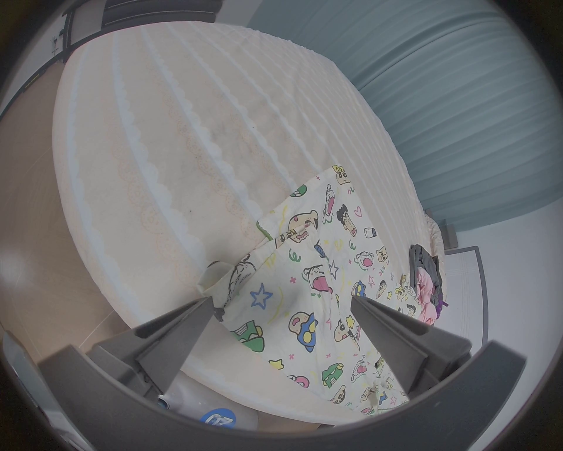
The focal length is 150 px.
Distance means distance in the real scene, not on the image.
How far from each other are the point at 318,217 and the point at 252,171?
11.4 cm

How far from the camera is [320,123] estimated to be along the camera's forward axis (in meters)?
0.314

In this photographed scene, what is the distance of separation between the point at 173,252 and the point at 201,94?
0.727 feet

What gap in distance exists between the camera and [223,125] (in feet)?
0.574

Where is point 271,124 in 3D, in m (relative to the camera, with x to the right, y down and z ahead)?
(-0.015, -0.165, 0.224)

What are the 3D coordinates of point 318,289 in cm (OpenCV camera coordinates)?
(4.6, 8.0, 17.7)

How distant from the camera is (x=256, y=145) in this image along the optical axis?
0.198 metres

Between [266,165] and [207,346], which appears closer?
[207,346]

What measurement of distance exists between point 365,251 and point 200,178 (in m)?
0.307

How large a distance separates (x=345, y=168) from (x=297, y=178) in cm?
16.2

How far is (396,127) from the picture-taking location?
985 mm

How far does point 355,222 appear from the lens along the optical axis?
0.940 ft

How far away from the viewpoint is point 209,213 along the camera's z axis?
0.142m

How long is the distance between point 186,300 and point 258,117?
10.30 inches

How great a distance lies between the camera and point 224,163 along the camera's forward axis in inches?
6.51

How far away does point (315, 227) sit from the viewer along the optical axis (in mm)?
212

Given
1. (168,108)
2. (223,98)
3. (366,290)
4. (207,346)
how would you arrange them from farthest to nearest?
(366,290)
(223,98)
(168,108)
(207,346)

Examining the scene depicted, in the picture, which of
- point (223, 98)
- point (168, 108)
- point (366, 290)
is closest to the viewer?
point (168, 108)

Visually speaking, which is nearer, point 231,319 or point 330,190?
point 231,319

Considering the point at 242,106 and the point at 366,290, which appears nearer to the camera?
the point at 242,106

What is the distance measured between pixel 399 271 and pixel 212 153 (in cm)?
55.2

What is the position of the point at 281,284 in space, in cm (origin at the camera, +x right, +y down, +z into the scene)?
(0.0, 6.2, 15.3)

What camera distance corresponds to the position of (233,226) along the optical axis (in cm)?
15.4
